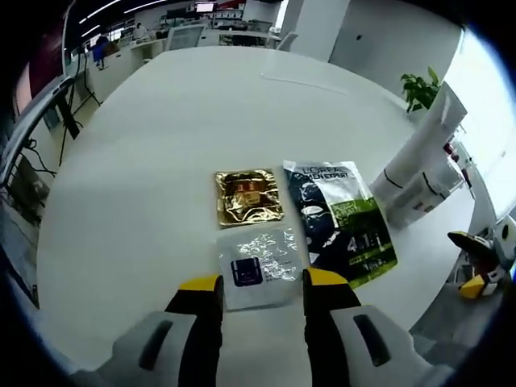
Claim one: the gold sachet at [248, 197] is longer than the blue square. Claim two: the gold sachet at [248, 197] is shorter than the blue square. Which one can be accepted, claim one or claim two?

Claim one.

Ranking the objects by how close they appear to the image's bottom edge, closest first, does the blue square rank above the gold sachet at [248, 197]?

Yes.

